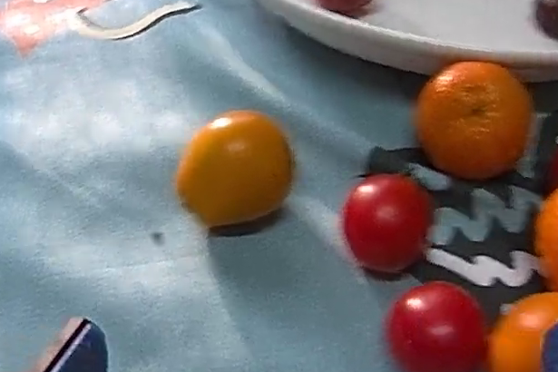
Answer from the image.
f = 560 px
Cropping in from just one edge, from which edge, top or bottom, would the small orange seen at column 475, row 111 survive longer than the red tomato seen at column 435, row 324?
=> Bottom
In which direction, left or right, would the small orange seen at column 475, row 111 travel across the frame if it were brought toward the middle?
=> Left
